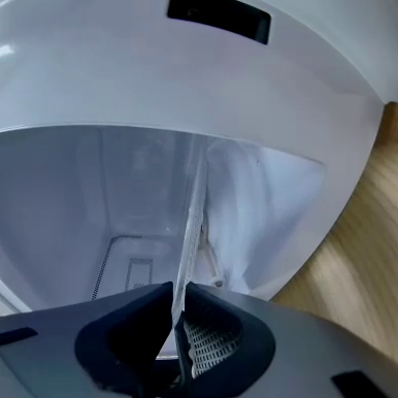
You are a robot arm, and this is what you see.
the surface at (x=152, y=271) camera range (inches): 13
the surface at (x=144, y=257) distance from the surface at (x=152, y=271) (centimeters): 4
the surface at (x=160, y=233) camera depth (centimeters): 39
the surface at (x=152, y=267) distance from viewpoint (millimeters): 327
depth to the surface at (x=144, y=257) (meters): 0.34
